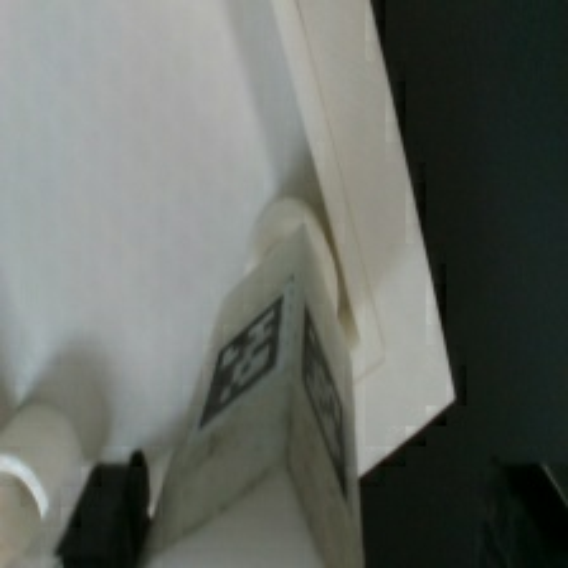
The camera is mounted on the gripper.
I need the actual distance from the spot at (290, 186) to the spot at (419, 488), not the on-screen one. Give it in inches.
3.9 inches or so.
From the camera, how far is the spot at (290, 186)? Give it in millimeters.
It's about 160 millimeters away.
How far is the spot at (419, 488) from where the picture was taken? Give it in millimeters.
Close to 185 millimeters.
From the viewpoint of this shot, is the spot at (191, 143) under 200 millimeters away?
Yep
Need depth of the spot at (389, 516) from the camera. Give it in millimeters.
That's 187 millimeters.
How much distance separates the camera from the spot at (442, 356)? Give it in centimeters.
I'd estimate 14.7 centimeters.
